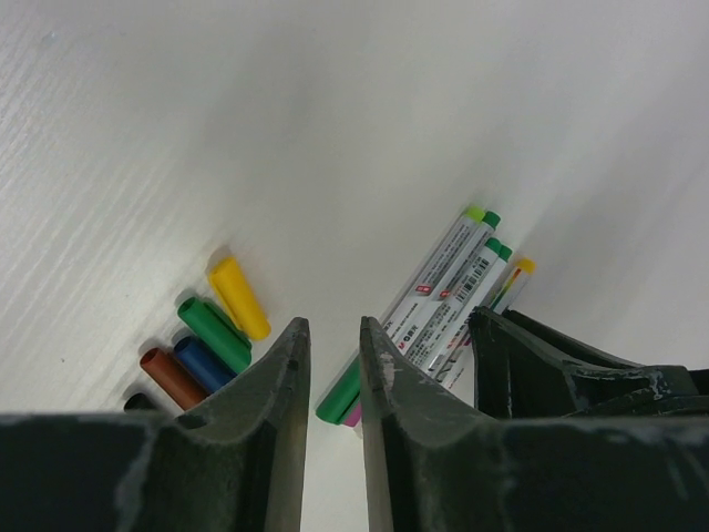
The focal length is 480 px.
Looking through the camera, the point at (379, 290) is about 255 mm away.
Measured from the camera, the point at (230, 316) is 217 mm away.
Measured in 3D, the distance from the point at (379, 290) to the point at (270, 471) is 195 mm.
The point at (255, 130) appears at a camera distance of 200 mm.
